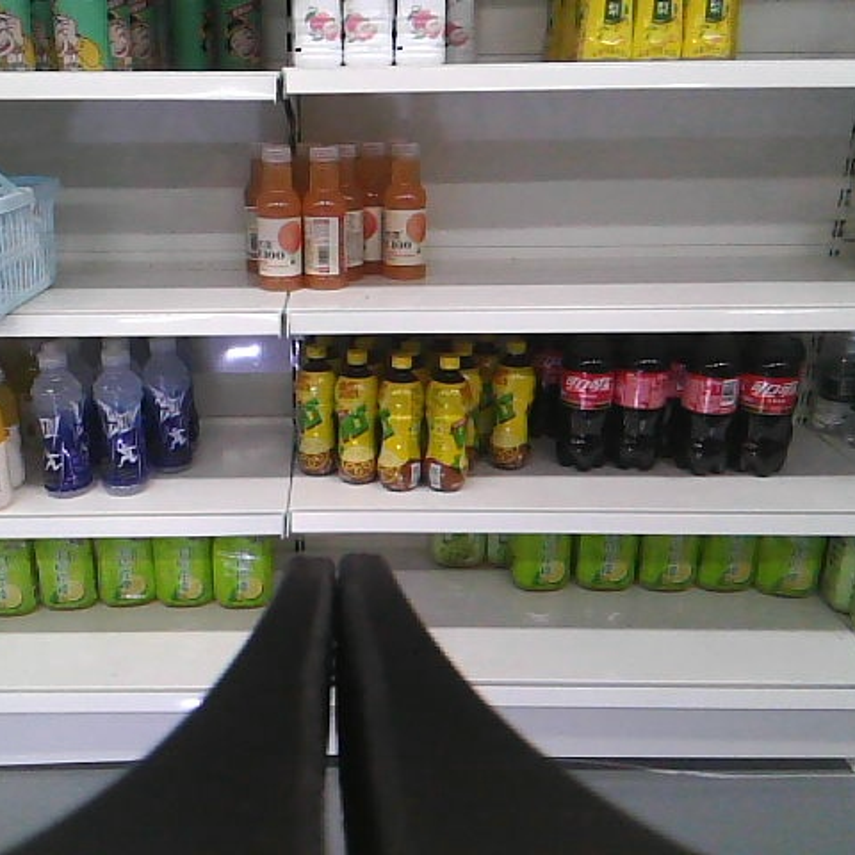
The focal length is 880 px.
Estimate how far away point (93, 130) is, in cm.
142.0
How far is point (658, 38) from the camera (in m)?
1.122
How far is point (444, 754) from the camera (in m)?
0.072
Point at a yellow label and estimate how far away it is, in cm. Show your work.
Position in the image: (658, 31)
Edge pixels: (635, 29), (681, 29)
Apparent size = 681 - 635 = 46 px
Physical size ≈ 5.8 cm
Depth = focal length × physical size / apparent size = 880 × 5.8 / 46 = 111.0 cm
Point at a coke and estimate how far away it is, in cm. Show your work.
Position in the image: (586, 366)
Edge pixels: (562, 401), (610, 404)
Apparent size = √((610 - 562)² + (404 - 401)²) = 48 px
Physical size ≈ 7.1 cm
Depth = focal length × physical size / apparent size = 880 × 7.1 / 48 = 130.2 cm
